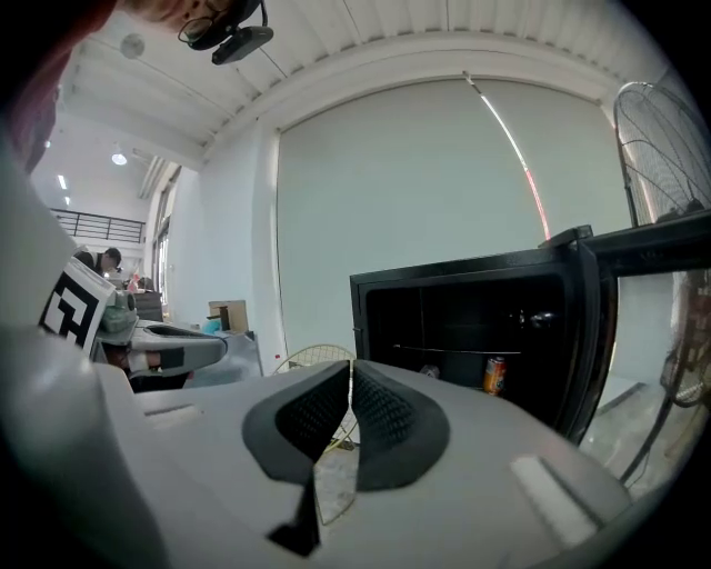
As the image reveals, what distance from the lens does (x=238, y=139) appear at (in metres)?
1.204

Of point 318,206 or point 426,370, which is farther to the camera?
point 318,206

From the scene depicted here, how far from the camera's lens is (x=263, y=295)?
1.084m

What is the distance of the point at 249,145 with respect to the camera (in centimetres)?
111.5

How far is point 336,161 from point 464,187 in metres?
0.856

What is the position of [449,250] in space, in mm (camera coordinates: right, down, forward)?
(517, -149, 797)

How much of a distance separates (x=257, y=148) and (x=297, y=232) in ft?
2.808

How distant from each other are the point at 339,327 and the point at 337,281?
29.4 centimetres

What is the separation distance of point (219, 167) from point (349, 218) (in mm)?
1643

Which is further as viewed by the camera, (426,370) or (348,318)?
(348,318)

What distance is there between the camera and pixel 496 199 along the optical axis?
68.7 cm

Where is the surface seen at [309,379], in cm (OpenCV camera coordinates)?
(-2.3, 5.7, 8.4)

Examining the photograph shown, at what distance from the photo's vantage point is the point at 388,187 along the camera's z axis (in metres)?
0.910

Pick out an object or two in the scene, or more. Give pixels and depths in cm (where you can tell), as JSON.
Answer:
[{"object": "fan", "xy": [654, 145]}, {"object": "orange can", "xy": [496, 373], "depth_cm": 34.7}]

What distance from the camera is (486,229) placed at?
0.719 metres

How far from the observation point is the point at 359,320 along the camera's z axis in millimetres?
336

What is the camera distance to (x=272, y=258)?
1191mm

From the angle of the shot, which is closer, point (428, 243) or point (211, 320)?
point (428, 243)
